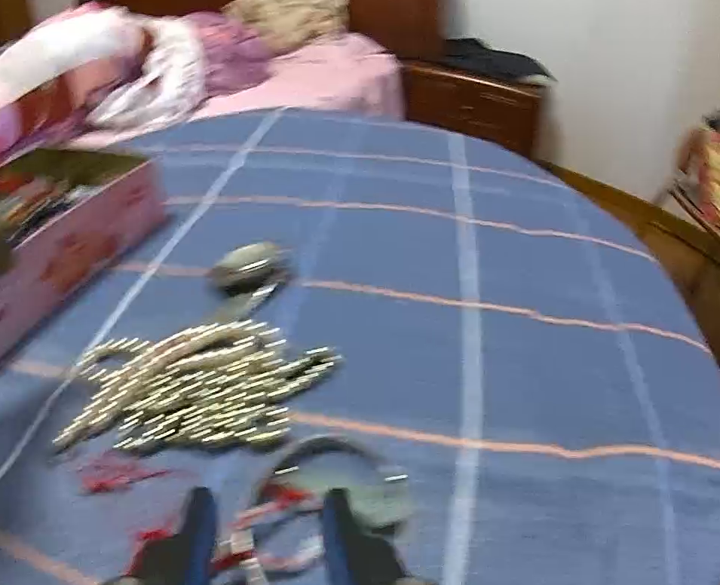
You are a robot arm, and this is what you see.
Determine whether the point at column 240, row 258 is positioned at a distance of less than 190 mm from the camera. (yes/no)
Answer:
no
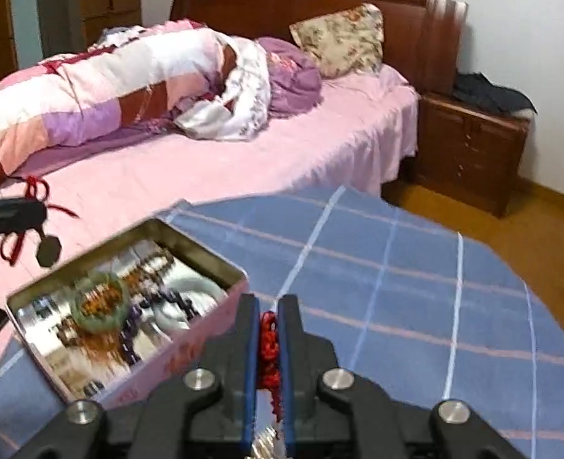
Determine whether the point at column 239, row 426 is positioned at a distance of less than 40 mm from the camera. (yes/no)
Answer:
no
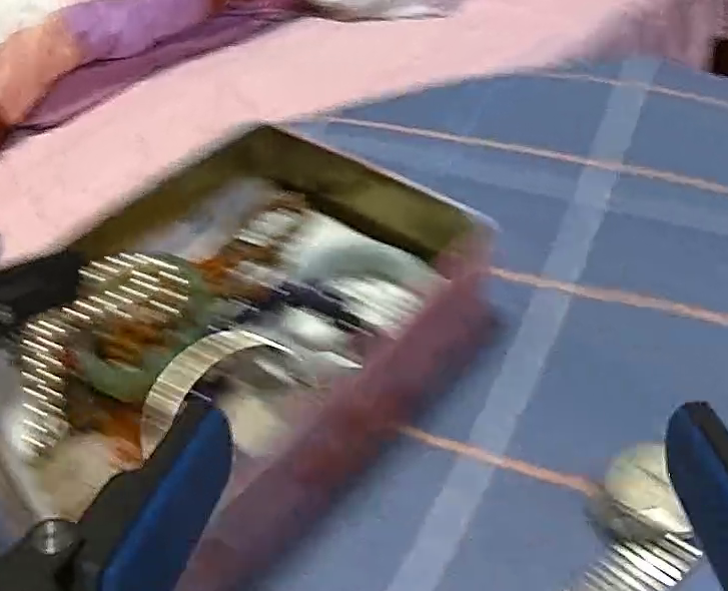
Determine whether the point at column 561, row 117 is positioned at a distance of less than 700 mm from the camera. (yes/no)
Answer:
yes
